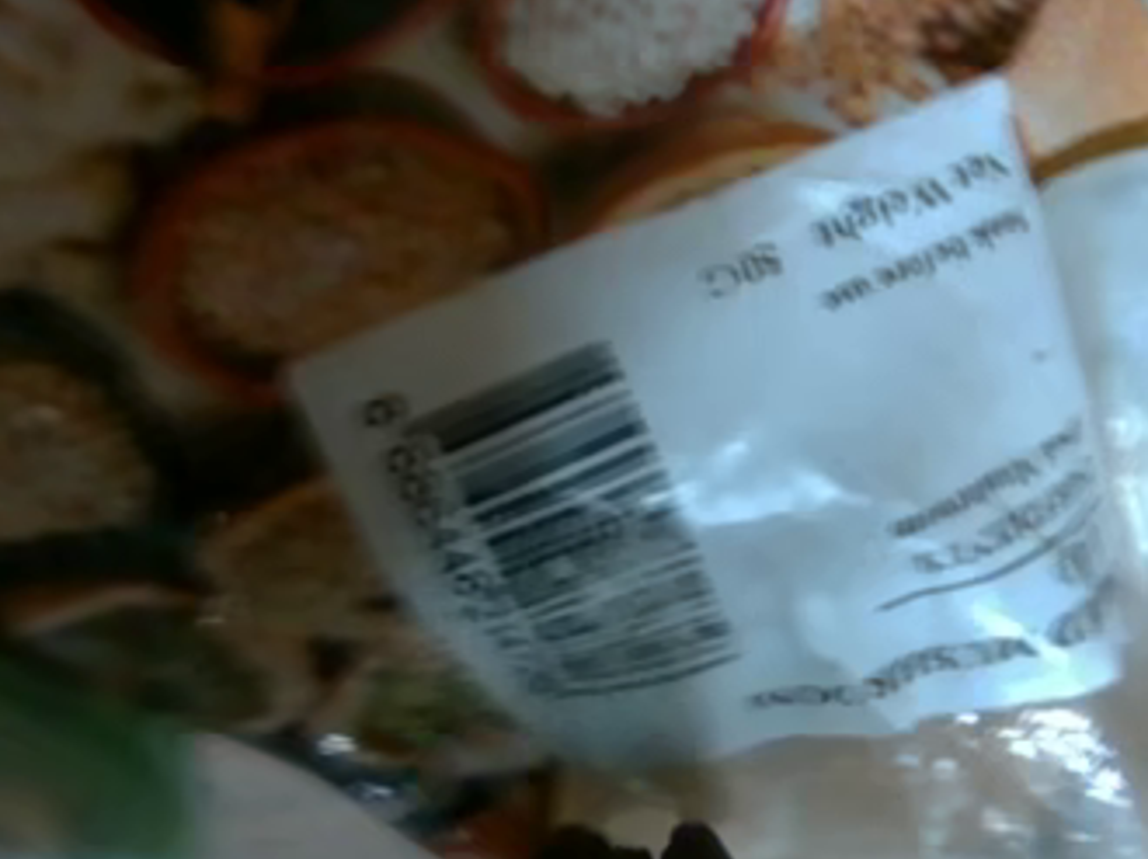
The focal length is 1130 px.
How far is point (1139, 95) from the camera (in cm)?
9.0
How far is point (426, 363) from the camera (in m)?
0.083
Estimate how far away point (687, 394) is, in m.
0.086
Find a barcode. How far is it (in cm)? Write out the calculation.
Position in the image: (551, 464)
Edges: (497, 573), (672, 496)
Size in the image = √((672 − 497)² + (573 − 496)²) = 191 px
True size ≈ 1.5 cm
Distance from the camera = focal length × true size ÷ size in the image = 1130 × 1.5 ÷ 191 = 8.9 cm
